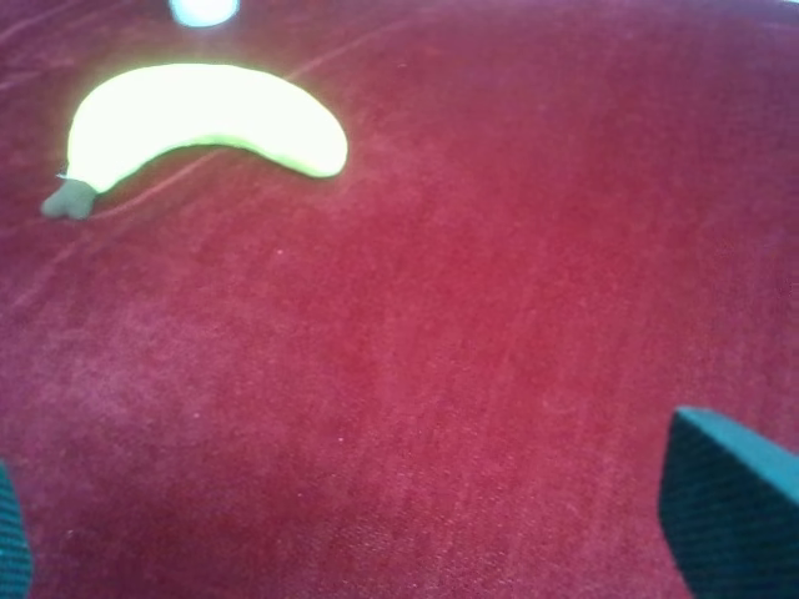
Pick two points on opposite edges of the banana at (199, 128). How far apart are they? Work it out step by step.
Actual size ≈ 16.0 cm
Edge pixels: (66, 151), (324, 107)
Size in pixels = √((324 − 66)² + (151 − 107)²) = 262 px
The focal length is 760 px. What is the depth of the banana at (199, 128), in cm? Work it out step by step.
Distance = focal length × actual size ÷ size in pixels = 760 × 16.0 ÷ 262 = 46.4 cm
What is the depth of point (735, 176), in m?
0.464
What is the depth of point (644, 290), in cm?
42.2
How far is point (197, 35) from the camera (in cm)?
56.1
